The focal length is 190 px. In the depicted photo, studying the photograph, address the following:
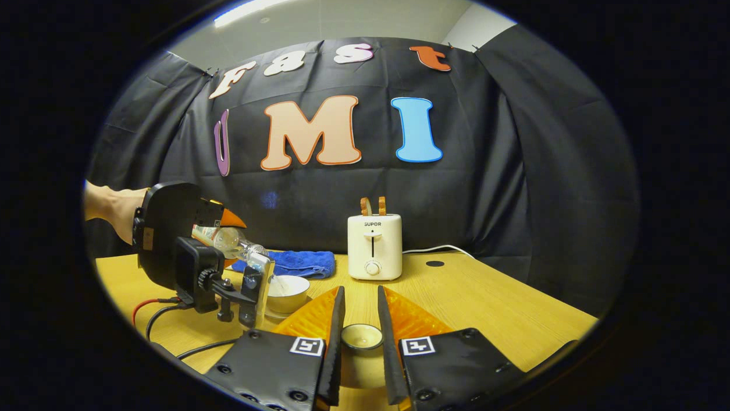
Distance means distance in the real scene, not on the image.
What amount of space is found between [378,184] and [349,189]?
0.342ft

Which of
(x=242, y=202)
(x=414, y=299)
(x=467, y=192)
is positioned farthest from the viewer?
(x=242, y=202)

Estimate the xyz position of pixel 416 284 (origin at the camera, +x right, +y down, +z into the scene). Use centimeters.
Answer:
(11.7, 20.3, 37.4)

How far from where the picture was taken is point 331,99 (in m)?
0.610

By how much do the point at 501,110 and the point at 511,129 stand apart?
0.400 feet

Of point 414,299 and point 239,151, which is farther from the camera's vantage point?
point 239,151

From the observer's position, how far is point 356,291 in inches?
13.90

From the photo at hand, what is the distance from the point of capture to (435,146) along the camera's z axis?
1.961 feet

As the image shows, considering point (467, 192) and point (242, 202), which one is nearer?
point (467, 192)

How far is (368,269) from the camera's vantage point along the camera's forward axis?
388mm

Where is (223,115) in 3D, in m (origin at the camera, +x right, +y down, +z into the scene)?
(-0.576, -0.422, 0.503)

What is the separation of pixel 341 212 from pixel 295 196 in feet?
0.603

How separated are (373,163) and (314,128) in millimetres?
265

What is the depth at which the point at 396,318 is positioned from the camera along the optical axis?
8.4 cm

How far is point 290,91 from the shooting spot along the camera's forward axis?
2.010 ft

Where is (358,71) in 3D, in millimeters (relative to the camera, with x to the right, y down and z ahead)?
(-27, -671, 612)

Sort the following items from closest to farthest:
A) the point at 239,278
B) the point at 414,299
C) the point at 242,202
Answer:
the point at 414,299, the point at 239,278, the point at 242,202

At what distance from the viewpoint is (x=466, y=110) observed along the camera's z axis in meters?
0.581

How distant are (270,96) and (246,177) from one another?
429mm

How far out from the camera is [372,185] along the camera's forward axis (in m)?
0.632

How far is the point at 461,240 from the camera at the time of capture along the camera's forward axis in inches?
23.91

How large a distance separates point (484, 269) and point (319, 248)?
57.3 cm
